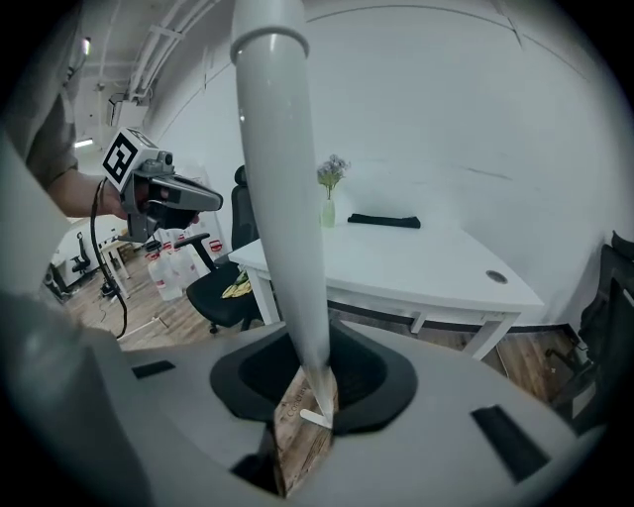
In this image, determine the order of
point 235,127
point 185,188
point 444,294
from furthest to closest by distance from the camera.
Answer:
point 235,127 > point 444,294 > point 185,188

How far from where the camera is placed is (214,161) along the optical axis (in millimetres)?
1056

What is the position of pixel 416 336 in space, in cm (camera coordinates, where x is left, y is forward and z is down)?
(-69.3, 86.5, 60.7)

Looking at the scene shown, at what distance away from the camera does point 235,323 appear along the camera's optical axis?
0.590 meters

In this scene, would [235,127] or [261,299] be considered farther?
[235,127]

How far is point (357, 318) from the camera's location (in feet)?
3.510

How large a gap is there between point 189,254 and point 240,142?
1.306 metres

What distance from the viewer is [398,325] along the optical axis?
0.971 meters

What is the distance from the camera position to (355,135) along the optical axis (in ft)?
2.068

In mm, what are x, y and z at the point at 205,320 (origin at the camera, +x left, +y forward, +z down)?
(958, 1022, 591)

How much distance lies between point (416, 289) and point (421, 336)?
3.146 feet

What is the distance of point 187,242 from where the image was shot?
0.731m

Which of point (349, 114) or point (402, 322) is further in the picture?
point (402, 322)

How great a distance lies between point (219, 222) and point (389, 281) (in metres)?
1.590

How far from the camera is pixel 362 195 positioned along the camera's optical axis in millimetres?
750

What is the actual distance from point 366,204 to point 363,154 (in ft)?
0.839

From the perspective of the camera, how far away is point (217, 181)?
1134 millimetres

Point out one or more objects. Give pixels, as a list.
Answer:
- white broom handle (282,198)
